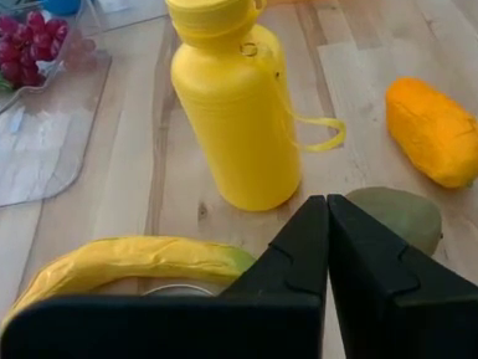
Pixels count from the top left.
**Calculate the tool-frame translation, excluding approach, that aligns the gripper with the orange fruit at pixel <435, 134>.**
9.8 centimetres to the right and 4.4 centimetres down.

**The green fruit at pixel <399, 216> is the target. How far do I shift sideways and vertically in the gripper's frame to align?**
6.0 centimetres to the right and 8.0 centimetres down.

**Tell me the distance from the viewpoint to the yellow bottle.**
About 23.3 centimetres.

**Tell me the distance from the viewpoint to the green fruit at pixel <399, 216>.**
About 26.0 centimetres.

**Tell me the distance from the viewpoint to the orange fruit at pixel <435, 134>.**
About 30.1 centimetres.

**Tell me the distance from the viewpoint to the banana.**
About 27.3 centimetres.

